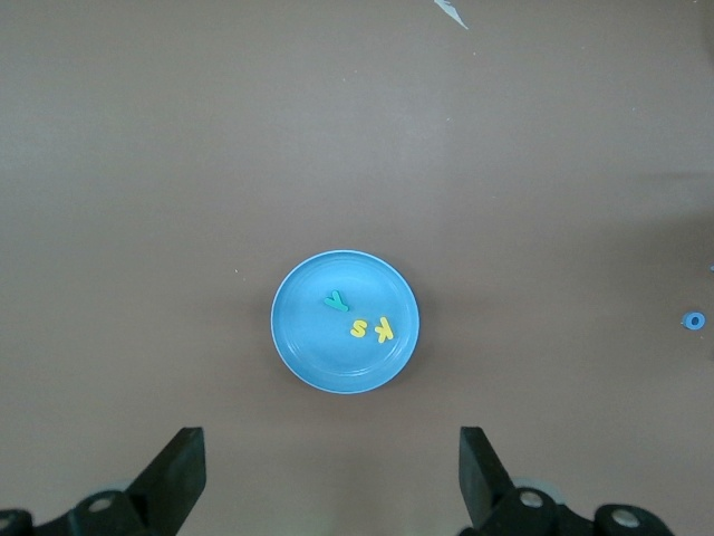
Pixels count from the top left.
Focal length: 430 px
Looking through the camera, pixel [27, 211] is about 59 centimeters away.
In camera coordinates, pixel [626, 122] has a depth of 55 centimeters.
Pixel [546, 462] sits 63 centimeters from the camera.
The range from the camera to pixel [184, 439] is 14 centimeters.
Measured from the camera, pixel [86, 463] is 65 centimeters away.
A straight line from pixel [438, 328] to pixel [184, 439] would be 49 centimeters long.
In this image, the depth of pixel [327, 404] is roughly 62 centimeters.
